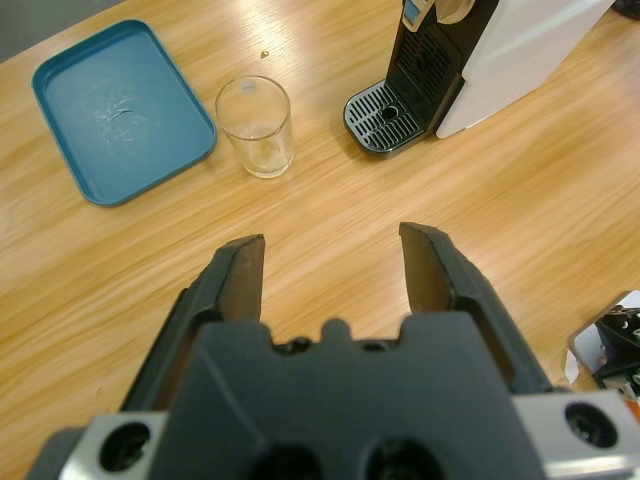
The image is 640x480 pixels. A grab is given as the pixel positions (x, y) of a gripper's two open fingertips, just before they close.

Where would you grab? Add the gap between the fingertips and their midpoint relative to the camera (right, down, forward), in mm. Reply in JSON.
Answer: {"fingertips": [[230, 168], [310, 138]], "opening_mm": 89, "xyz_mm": [-58, -111, 309]}

